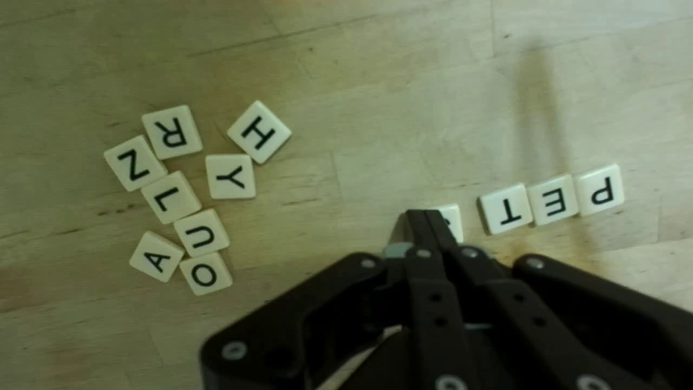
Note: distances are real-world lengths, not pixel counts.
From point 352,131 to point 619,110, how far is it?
10.7 centimetres

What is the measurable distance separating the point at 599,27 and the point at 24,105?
224 millimetres

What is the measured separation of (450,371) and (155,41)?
150 mm

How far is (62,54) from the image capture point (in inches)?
5.96

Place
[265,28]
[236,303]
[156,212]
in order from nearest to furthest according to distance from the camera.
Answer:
[265,28] → [156,212] → [236,303]

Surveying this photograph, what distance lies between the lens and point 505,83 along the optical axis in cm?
15.5

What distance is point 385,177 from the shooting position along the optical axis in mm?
168

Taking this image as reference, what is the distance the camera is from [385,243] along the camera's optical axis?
0.587ft

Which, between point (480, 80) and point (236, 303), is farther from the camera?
point (236, 303)

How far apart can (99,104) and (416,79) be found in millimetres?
125

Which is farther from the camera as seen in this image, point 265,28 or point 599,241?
point 599,241

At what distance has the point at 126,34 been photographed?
149 millimetres

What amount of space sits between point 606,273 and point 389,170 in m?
0.114

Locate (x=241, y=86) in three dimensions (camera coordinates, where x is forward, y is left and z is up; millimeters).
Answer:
(155, 42, 43)

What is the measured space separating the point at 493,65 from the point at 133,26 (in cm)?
13.6

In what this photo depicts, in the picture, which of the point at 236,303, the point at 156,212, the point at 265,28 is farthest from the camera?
the point at 236,303

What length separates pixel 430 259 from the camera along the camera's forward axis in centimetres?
12.4

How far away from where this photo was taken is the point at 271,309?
3.90 inches

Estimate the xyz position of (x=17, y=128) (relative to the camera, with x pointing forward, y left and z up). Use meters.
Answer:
(0.161, 0.135, 0.028)

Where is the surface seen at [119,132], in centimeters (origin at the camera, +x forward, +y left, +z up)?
(16.2, 9.3, 2.6)

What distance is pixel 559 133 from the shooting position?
0.162 m

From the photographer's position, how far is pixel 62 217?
0.175 metres

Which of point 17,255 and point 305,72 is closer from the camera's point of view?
point 305,72
